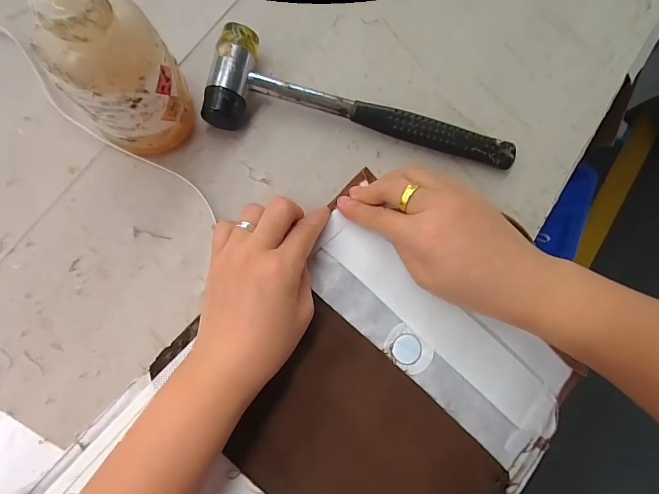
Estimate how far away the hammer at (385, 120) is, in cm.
27.7
